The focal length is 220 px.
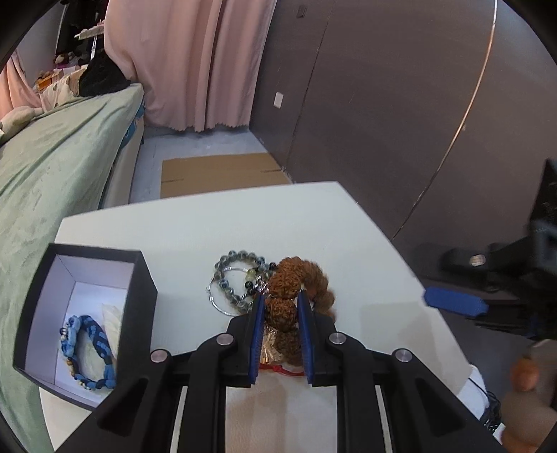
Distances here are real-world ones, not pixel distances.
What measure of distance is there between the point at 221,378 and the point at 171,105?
1.665 meters

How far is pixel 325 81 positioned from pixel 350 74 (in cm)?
16.0

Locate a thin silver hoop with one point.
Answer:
(219,303)

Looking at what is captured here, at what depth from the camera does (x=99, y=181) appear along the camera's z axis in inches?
15.58

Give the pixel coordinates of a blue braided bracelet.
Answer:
[91, 350]

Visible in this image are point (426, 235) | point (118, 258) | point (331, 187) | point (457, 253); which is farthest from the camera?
point (426, 235)

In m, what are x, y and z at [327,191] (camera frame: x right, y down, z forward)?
(0.078, -0.057, 0.343)

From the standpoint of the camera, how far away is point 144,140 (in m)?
1.328

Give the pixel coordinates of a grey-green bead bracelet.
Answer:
(231, 282)

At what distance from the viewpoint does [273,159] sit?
1370mm

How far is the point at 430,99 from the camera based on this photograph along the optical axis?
16.98 inches

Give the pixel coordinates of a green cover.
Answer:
(50, 175)

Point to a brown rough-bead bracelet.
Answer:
(299, 282)

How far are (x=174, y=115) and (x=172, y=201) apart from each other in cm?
143.7

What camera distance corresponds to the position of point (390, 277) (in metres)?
0.240

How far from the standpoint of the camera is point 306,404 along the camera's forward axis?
0.129 m

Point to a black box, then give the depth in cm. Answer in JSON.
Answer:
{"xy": [139, 303], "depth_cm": 12.5}

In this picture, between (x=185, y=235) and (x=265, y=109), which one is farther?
(x=265, y=109)

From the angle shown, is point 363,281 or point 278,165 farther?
point 278,165

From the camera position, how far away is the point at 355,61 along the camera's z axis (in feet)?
2.056

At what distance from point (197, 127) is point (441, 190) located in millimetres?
1524

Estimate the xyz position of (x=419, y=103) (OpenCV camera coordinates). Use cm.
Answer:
(40.7, -37.0, 46.8)

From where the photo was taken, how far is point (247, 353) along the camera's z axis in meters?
0.070
